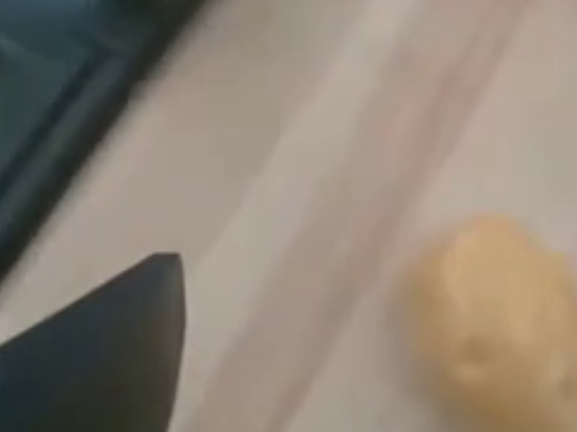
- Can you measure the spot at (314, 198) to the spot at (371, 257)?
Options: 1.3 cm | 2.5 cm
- 2.5 cm
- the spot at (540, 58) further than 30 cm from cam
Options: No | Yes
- No
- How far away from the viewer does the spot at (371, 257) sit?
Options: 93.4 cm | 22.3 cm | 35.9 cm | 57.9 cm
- 22.3 cm
